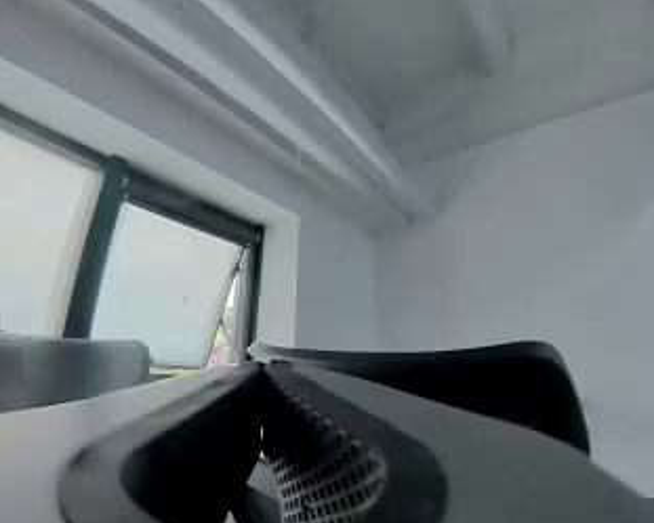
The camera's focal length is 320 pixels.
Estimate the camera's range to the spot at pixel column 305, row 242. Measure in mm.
1893 mm.
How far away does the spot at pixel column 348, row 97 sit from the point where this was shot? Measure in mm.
1437 mm.
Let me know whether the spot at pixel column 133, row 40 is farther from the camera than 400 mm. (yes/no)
Yes.
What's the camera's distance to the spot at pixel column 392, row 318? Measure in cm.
262.1 cm.
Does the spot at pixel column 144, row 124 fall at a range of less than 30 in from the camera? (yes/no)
No.
